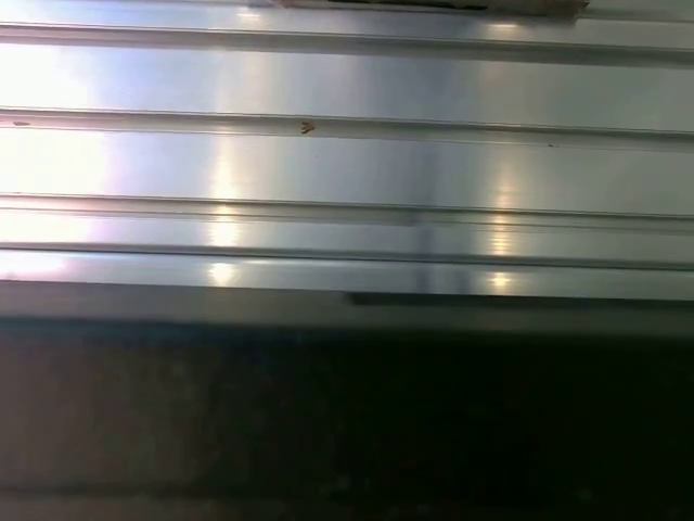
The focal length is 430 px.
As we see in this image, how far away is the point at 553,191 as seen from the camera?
206 millimetres

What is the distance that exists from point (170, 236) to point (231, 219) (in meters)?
0.030

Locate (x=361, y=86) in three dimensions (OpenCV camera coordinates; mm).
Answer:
(8, -84, 201)

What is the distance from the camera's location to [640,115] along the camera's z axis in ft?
0.658

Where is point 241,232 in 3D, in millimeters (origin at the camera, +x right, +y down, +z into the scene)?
(-49, -16, 206)

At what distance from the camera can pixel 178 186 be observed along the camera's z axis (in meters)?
0.203

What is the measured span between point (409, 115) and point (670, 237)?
0.140 metres

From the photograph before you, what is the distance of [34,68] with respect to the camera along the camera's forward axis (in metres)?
0.199

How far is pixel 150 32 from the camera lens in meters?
0.200

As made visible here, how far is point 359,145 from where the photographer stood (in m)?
0.204

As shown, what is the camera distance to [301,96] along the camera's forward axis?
201 millimetres

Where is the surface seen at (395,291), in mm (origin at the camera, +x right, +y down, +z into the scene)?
(24, 13, 207)

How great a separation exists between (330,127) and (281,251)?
6.3 centimetres

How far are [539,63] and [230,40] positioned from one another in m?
0.146

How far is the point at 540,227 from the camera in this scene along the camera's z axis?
0.207m

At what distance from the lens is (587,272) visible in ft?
0.679

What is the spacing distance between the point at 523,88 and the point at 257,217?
0.458 ft

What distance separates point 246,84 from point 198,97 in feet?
0.076
